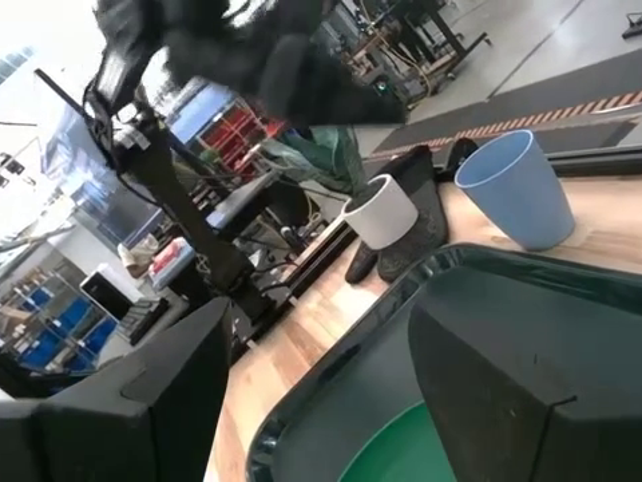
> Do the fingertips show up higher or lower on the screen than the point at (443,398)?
higher
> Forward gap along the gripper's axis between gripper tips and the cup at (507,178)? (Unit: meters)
0.300
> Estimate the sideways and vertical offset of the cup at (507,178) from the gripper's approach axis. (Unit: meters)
0.197 to the right / 0.027 down
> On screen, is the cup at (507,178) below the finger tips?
no
